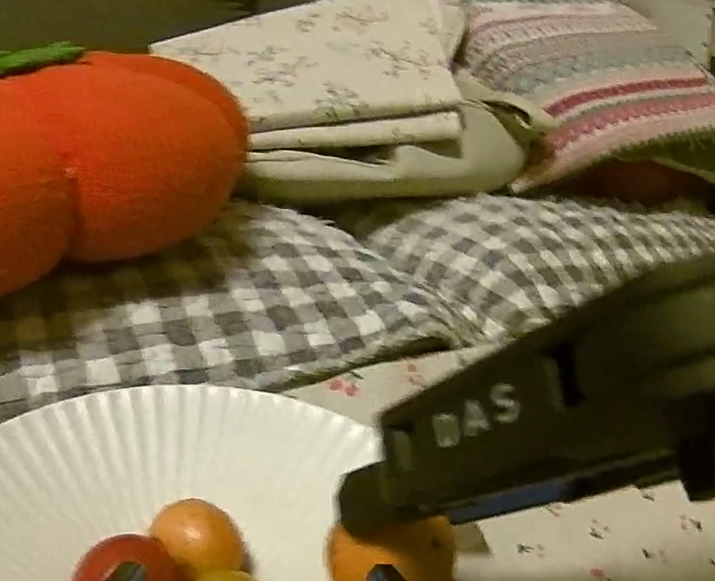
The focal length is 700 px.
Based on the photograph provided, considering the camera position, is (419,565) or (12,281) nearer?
(419,565)

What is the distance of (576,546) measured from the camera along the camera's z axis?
28.3cm

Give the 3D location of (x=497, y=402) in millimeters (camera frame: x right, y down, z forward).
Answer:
(22, 17, 106)

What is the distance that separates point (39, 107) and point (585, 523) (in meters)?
0.336

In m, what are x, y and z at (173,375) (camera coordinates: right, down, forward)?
(-0.090, 0.041, 0.331)

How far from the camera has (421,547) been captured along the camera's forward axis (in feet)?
0.610

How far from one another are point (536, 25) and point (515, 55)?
0.058 metres

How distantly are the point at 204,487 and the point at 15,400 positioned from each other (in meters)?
0.105

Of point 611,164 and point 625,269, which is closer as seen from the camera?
point 625,269

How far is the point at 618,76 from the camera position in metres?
0.630

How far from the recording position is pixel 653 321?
83 mm

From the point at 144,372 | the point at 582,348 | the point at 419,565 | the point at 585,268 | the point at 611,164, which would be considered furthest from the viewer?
the point at 611,164

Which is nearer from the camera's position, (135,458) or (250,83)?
(135,458)

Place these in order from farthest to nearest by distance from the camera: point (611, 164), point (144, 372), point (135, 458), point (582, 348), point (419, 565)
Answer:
1. point (611, 164)
2. point (144, 372)
3. point (135, 458)
4. point (419, 565)
5. point (582, 348)

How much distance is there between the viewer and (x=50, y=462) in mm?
248

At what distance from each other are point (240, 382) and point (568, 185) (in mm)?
445

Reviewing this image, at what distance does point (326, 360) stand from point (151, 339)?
93mm

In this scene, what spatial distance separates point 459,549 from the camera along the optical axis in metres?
0.274

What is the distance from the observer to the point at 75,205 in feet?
1.031

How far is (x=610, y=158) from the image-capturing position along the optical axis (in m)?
0.659

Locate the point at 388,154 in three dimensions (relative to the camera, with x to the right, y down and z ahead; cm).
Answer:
(2.7, -11.3, 57.0)

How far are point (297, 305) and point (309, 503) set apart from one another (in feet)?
0.499

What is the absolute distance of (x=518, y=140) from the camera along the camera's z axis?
1.960 ft
